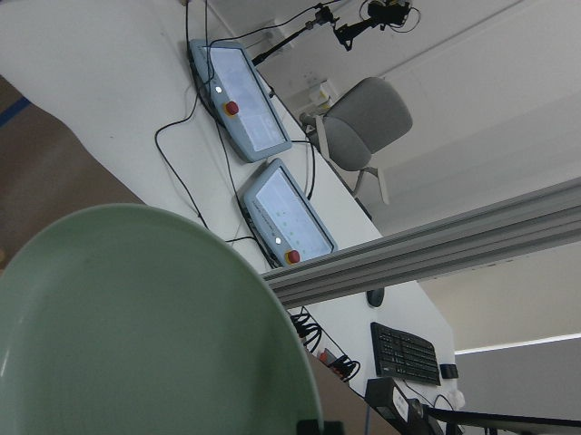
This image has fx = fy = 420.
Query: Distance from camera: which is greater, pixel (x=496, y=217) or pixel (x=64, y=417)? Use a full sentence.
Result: In terms of distance to the camera, between pixel (x=496, y=217) and pixel (x=64, y=417) the larger belongs to pixel (x=496, y=217).
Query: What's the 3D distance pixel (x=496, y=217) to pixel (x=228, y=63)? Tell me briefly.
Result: Straight-line distance, pixel (x=496, y=217) to pixel (x=228, y=63): 27.8 inches.
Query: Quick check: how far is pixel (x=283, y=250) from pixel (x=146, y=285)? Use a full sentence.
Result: The distance from pixel (x=283, y=250) to pixel (x=146, y=285) is 26.4 inches.
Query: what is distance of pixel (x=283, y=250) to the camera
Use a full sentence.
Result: Pixel (x=283, y=250) is at a depth of 33.9 inches.
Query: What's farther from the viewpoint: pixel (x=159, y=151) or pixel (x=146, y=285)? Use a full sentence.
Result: Of pixel (x=159, y=151) and pixel (x=146, y=285), the one sitting further away is pixel (x=159, y=151).
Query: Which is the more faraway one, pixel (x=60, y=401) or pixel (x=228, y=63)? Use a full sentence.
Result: Looking at pixel (x=60, y=401) and pixel (x=228, y=63), the one further back is pixel (x=228, y=63).
